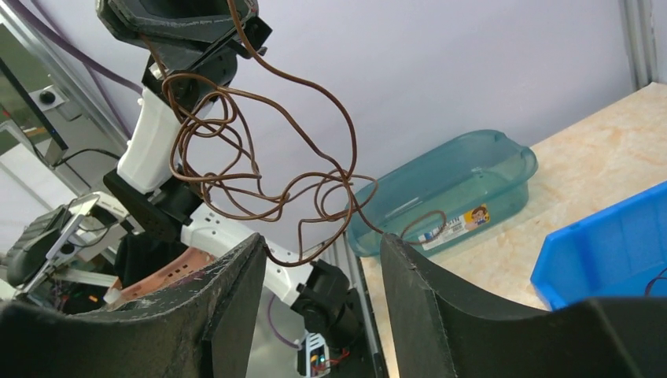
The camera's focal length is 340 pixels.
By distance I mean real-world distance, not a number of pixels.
How distant is point 463,53 from point 458,211?
Answer:
Approximately 343 millimetres.
Estimate the camera's range to point 458,211.
Answer:
Estimated at 570 millimetres.
Depth to point 488,30, please.
Answer:
Maybe 678 millimetres.
Distance from camera: which is greater, point 463,53 or point 135,169?
Answer:
Point 463,53 is farther.
Less than 1200 millimetres from the camera: is that where point 617,142 is?
Answer:
Yes.
Tell me if point 421,121 is beyond 2000 millimetres from the camera.
Answer:
No.
If I'm looking through this camera, how far away is point 501,199?
Answer:
Looks like 568 millimetres.
